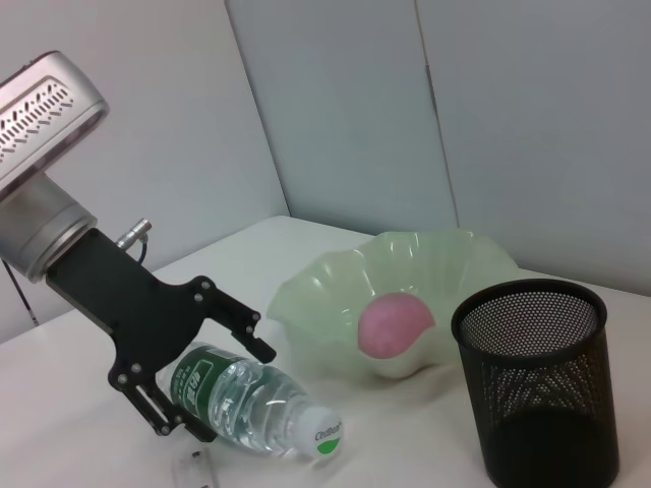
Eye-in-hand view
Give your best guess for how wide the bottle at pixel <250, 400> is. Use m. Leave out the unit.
0.062
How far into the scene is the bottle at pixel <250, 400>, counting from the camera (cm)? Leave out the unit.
44.3
